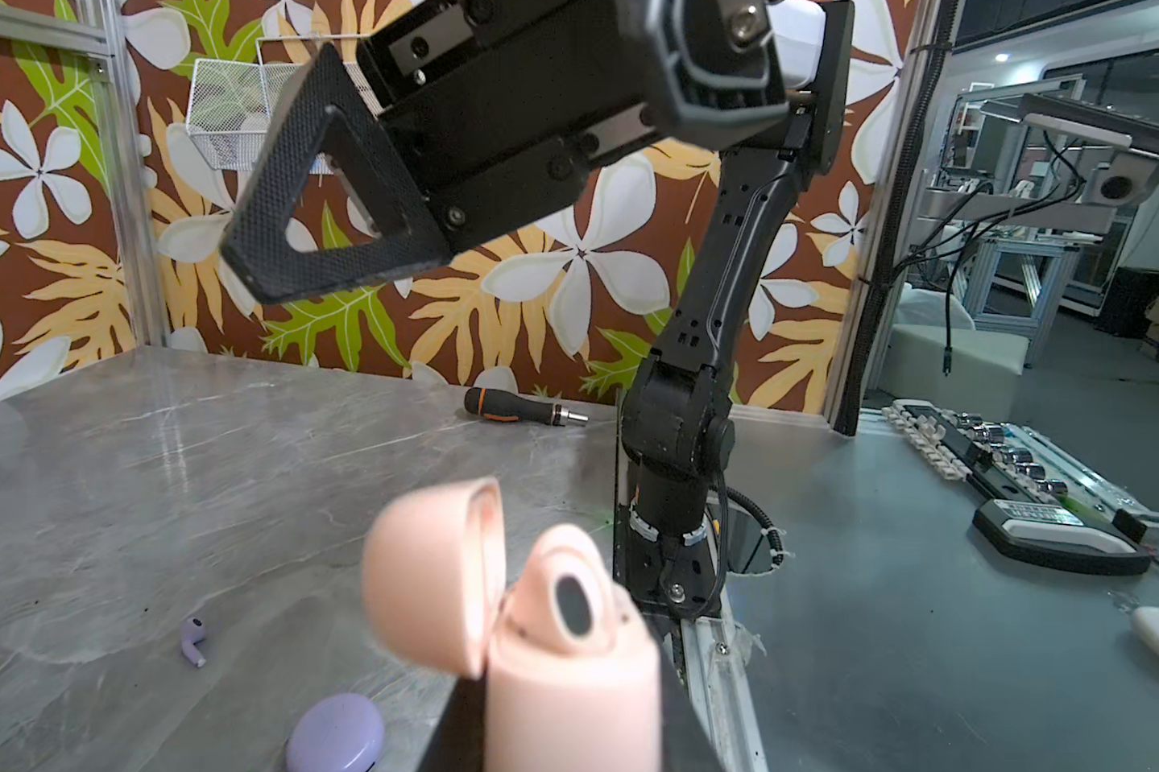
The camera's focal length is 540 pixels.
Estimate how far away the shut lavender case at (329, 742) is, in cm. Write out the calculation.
Physical size ≈ 4.8 cm
Opposite edges: (297, 721), (370, 770)
Size in the image = sqrt((370 - 297)^2 + (770 - 721)^2) = 88 px
Depth = focal length * physical size / size in the image = 540 * 4.8 / 88 = 29.5 cm
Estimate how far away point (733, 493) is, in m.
0.544
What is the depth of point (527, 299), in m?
0.768
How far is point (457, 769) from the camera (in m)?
0.065
